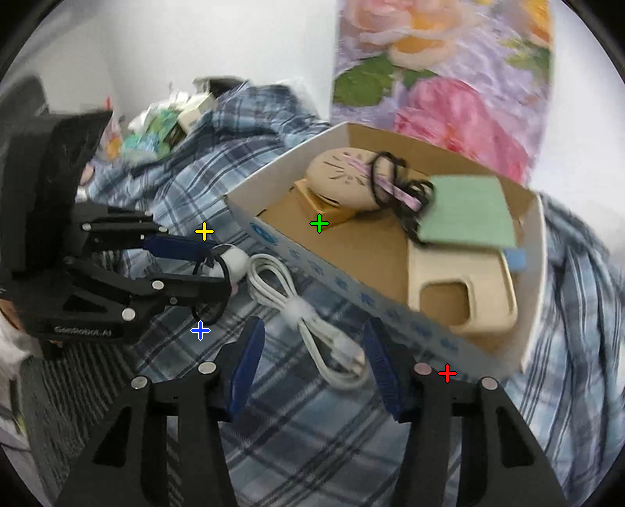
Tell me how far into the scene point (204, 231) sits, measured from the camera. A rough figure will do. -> 21 cm.
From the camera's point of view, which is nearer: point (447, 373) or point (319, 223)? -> Point (447, 373).
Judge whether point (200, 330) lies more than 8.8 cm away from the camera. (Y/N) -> Y.
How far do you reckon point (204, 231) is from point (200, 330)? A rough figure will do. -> 10 cm.
